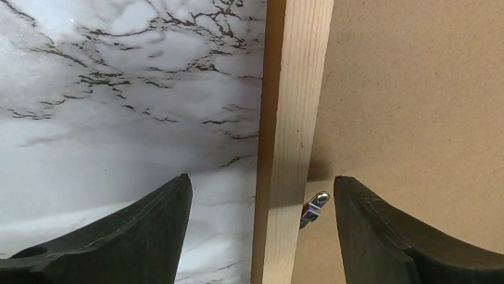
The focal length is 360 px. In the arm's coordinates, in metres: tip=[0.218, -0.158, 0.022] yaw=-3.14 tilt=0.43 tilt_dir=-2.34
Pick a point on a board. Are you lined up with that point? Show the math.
Board: at (445, 80)
Where the gripper would land: (264, 185)
Error right in the image ≈ 0.086 m
Error up in the image ≈ 0.032 m
Image right, in the arm's axes = (cos(yaw), sin(yaw)) = (cos(-3.14), sin(-3.14)) = (-1.000, -0.002)
Image up, in the arm's axes = (-sin(yaw), cos(yaw)) = (0.002, -1.000)
Move = error right × image right + error up × image up = 0.086 × (-1.000, -0.002) + 0.032 × (0.002, -1.000) = (-0.086, -0.032) m
New position = tip + move = (0.218, -0.158) + (-0.086, -0.032) = (0.132, -0.190) m
Length of the move = √((-0.086)² + (-0.032)²) = 0.092 m
Lined up (within 0.02 m)? 0.092 ≥ 0.02, so no
